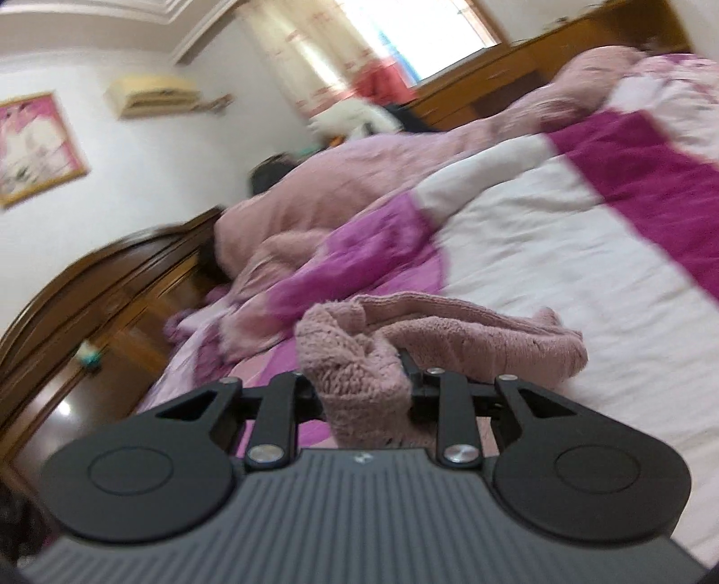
<question>Distance of the surface at (566, 30) from the lens?
(A) 1.42 m
(B) 4.61 m
(C) 2.56 m
(D) 8.31 m</question>
<answer>(A) 1.42 m</answer>
<question>Is the distance from the camera to the surface at (159, 304) greater than the distance to the surface at (188, 486)?
(A) No
(B) Yes</question>
<answer>(B) Yes</answer>
<question>depth from camera for the surface at (243, 171)
(A) 10.68 m
(B) 21.84 m
(C) 2.55 m
(D) 5.22 m</question>
<answer>(C) 2.55 m</answer>
<question>Say the depth of the surface at (316, 271).
(A) 0.67 m
(B) 0.34 m
(C) 0.17 m
(D) 1.33 m</question>
<answer>(A) 0.67 m</answer>
<question>Is the surface at (112, 250) farther from the camera than the surface at (628, 330), or is it the other way around?
(A) the surface at (112, 250)
(B) the surface at (628, 330)</question>
<answer>(A) the surface at (112, 250)</answer>
<question>Could you tell me how far apart the surface at (316, 271) and the surface at (628, 330) really are?
(A) 0.86 m
(B) 0.56 m</question>
<answer>(B) 0.56 m</answer>
